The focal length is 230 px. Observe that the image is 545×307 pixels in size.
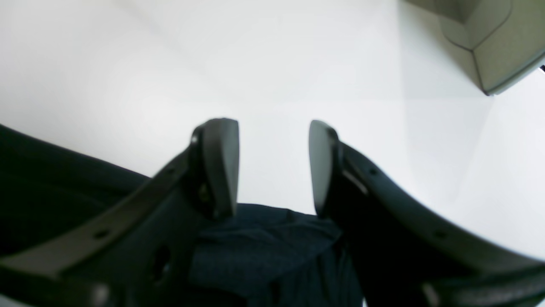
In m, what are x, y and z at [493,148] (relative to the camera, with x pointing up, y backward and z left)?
(0.008, -0.344, -0.329)

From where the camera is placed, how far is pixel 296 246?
0.216 metres

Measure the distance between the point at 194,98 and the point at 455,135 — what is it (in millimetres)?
360

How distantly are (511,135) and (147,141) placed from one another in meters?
0.524

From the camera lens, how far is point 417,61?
15.20 inches

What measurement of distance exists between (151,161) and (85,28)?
18.2 centimetres

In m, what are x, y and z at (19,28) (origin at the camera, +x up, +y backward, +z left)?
(0.133, -0.241, 0.270)

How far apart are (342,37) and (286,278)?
0.346 m

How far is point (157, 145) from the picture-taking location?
22.9 centimetres

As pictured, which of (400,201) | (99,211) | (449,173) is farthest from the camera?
(449,173)

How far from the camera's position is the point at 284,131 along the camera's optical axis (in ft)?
0.880

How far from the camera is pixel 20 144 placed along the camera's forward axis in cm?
19.6

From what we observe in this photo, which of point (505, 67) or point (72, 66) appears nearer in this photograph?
point (72, 66)

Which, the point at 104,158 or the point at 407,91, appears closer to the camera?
the point at 104,158

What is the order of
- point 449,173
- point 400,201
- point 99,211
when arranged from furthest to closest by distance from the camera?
1. point 449,173
2. point 99,211
3. point 400,201

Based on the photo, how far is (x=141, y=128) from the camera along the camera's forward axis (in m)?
0.232

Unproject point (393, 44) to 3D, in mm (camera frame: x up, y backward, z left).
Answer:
(183, -389, -202)

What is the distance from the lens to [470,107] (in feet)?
1.217

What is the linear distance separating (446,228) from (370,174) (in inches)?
1.00

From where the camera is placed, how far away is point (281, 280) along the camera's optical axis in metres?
0.202

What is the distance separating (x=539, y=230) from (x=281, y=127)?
0.369m

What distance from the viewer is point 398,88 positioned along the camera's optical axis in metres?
0.345

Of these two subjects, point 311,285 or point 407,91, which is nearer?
point 311,285
